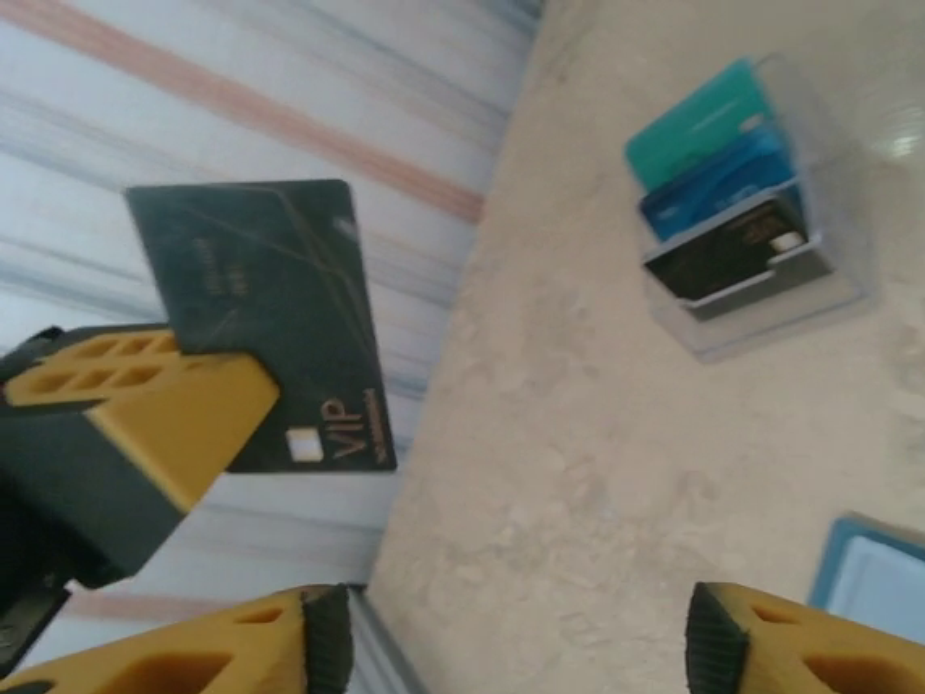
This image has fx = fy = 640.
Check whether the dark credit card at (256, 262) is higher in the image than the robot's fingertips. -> Yes.
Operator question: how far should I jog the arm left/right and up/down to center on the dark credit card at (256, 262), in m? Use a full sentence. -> Getting the TCP in line with the dark credit card at (256, 262) takes 0.06 meters left and 0.03 meters up.
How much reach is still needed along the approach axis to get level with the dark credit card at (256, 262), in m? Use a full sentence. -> The gripper's remaining advance to be level with the dark credit card at (256, 262) is 0.08 meters.
